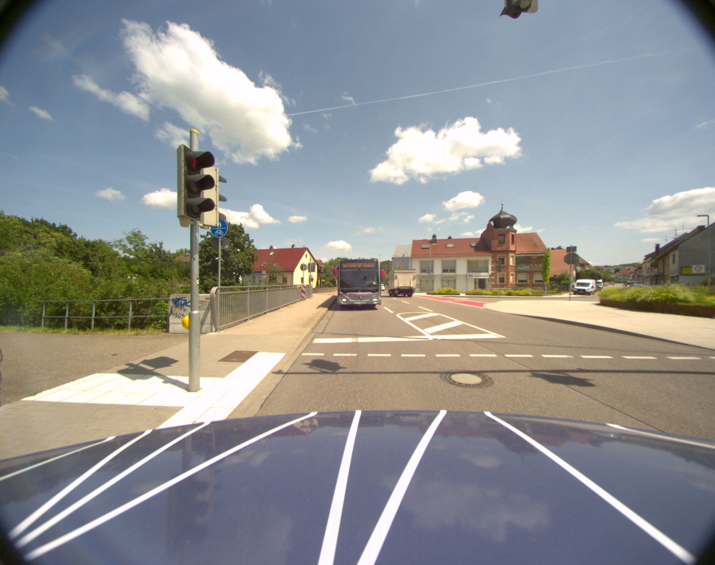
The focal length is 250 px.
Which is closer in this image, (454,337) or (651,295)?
(454,337)

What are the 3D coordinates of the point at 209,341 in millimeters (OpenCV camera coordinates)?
(-3981, 1500, 6701)

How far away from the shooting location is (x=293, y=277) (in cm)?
4759

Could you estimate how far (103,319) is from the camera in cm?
947

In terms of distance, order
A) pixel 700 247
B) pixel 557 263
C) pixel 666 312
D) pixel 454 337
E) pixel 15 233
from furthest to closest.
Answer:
pixel 557 263
pixel 700 247
pixel 15 233
pixel 666 312
pixel 454 337

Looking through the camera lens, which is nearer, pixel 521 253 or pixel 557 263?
pixel 521 253

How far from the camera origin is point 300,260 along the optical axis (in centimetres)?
4907

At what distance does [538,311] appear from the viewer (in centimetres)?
1312

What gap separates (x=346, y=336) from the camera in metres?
7.99

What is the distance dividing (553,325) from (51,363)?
45.8 feet

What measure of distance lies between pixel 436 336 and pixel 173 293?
9.50 meters

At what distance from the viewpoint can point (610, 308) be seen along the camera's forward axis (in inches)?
502

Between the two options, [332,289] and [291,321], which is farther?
[332,289]

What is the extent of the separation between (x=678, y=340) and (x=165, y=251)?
183 ft

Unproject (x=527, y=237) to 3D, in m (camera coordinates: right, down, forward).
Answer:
(29.06, -8.14, 43.30)

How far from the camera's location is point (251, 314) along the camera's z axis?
9798mm

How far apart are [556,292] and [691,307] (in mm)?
35235

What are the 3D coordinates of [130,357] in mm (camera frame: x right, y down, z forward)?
(-4851, 1537, 5328)

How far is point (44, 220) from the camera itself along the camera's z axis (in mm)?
61015

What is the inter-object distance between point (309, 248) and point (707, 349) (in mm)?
50258

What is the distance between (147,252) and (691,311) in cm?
5797

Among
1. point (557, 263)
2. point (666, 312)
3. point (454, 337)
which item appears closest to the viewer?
point (454, 337)

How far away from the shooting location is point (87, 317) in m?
9.34
